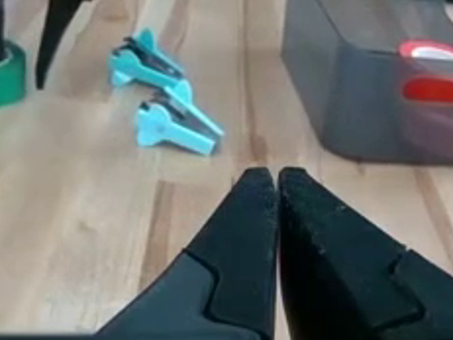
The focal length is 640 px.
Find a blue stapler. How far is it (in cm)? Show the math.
Location: (173, 120)
Endpoints: (152, 99), (191, 151)
Apparent size = √((191 − 152)² + (151 − 99)²) = 65 px
Physical size ≈ 4.3 cm
Depth = focal length × physical size ÷ apparent size = 640 × 4.3 ÷ 65 = 42.3 cm
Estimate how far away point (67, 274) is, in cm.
30.1
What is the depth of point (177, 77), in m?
0.47
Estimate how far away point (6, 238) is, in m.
0.32
